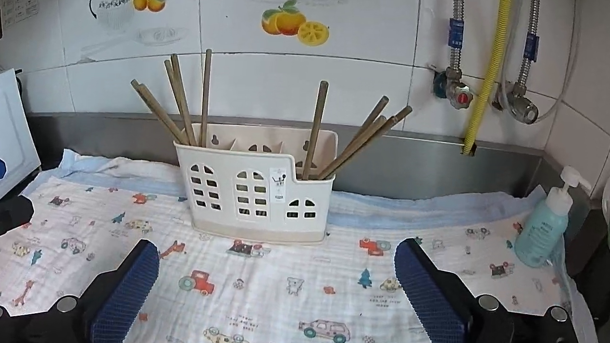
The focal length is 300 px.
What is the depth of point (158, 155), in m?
0.52
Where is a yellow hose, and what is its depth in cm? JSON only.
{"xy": [498, 35], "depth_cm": 31.1}
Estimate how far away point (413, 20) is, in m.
0.36
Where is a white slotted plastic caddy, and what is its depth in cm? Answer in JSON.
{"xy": [244, 189], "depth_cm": 35.4}
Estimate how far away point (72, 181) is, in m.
0.50
